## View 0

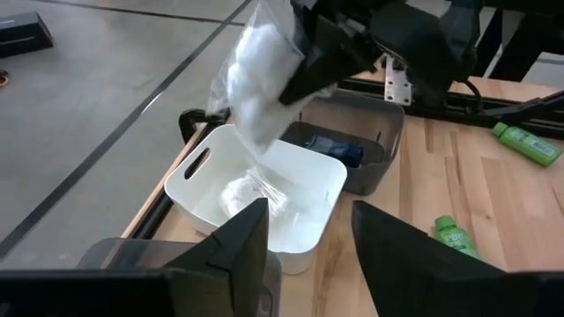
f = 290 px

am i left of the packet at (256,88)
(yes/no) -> No
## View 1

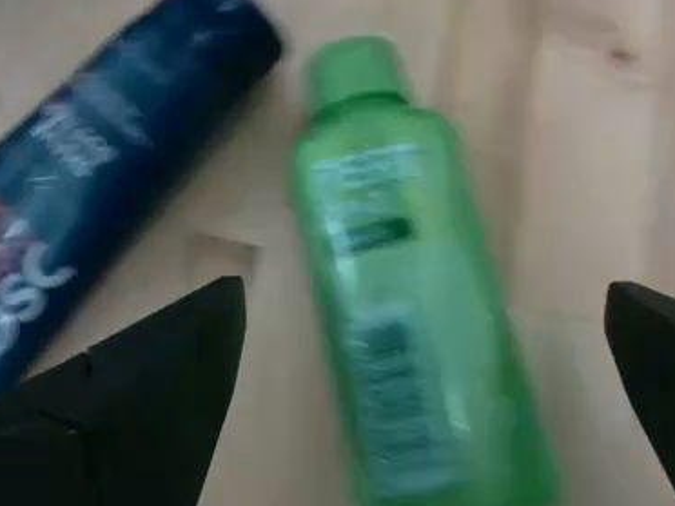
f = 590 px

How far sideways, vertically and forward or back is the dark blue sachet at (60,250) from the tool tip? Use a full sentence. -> I can touch the dark blue sachet at (60,250) with my fingertips by moving 2.9 inches to the left, 0.2 inches up and 0.4 inches forward.
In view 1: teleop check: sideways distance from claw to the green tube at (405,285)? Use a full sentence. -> With respect to the gripper tips, the lateral displacement of the green tube at (405,285) is 0.2 inches to the left.
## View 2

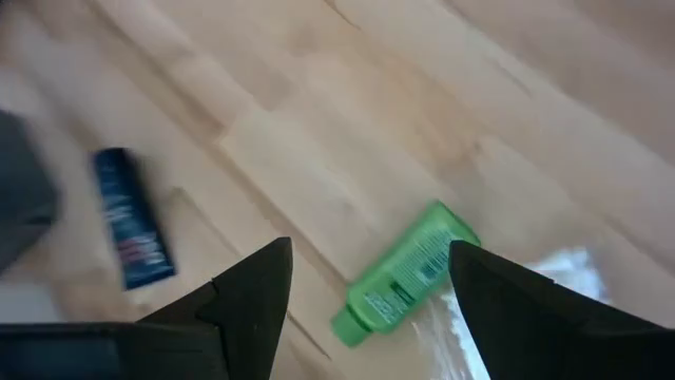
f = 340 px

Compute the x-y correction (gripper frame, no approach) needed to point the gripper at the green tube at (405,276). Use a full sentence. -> For the TCP to aim directly at the green tube at (405,276), the required in-plane correction is 1.0 inches to the right and 2.0 inches down.
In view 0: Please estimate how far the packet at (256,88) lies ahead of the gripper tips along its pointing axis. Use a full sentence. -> In the gripper's forward direction, the gap from the tips to the packet at (256,88) measures 5.6 inches.
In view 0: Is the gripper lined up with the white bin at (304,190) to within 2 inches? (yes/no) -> No
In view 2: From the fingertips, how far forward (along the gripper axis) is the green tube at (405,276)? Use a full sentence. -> The fingertips would come level with the green tube at (405,276) after a forward move of 2.6 inches.
